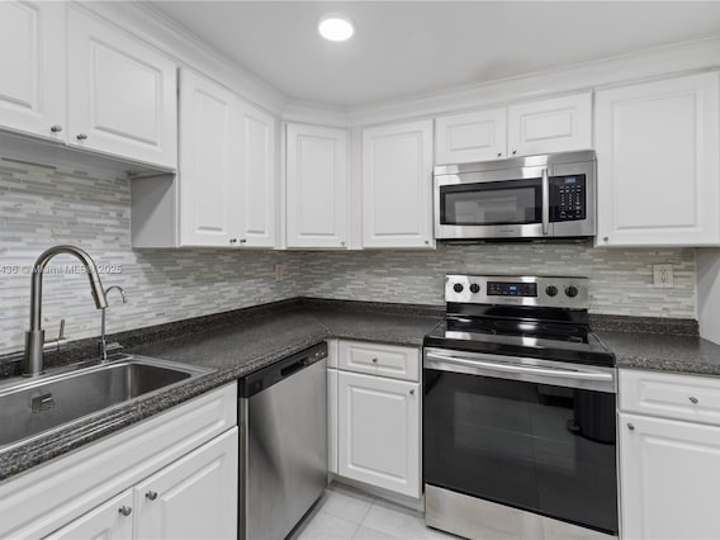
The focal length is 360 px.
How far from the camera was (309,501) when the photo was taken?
179cm

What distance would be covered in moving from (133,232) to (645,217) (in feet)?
7.79

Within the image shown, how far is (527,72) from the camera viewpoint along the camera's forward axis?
1.84m

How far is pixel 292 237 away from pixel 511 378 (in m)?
1.43

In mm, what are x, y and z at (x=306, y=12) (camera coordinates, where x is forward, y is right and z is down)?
(1411, -209, -1009)

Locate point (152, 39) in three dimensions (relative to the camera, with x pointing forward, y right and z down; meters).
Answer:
(1.43, -0.82, -0.91)

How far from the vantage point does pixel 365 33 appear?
154 cm

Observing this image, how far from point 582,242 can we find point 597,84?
31.2 inches

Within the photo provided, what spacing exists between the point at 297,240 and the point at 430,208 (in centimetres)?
83

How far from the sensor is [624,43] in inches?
62.9

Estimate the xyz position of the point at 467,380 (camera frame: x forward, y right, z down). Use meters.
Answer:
(1.67, 0.50, 0.52)

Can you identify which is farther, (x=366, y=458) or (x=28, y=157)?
(x=366, y=458)

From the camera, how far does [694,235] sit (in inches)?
62.4

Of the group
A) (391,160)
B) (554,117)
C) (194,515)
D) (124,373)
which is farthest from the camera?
(391,160)

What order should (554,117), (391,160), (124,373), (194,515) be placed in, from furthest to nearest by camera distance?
1. (391,160)
2. (554,117)
3. (124,373)
4. (194,515)

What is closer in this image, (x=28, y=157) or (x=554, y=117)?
(x=28, y=157)

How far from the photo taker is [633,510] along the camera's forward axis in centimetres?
143

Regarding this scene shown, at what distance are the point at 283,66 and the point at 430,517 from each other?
237 centimetres

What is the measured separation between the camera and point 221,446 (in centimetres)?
130

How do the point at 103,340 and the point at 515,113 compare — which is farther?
the point at 515,113

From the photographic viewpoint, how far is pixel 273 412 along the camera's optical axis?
4.99 feet

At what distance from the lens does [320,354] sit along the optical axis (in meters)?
1.87

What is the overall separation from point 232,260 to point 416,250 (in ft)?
3.80
